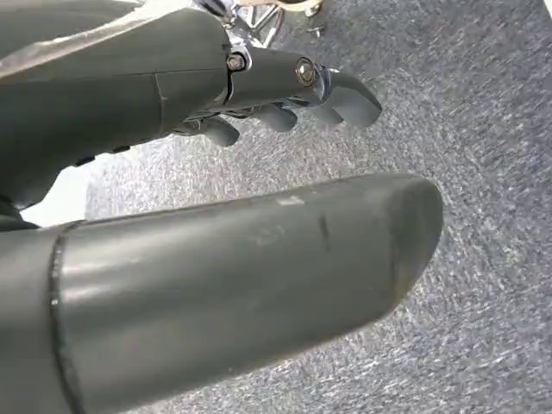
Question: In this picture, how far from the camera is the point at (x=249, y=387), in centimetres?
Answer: Somewhere near 78 cm.

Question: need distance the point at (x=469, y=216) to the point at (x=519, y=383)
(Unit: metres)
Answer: Looks like 0.24 m.

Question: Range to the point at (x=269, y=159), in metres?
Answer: 0.94 m, roughly.

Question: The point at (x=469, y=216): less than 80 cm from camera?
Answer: yes

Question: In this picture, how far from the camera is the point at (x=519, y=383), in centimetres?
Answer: Maybe 47 cm.

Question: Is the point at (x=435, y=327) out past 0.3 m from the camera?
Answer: yes

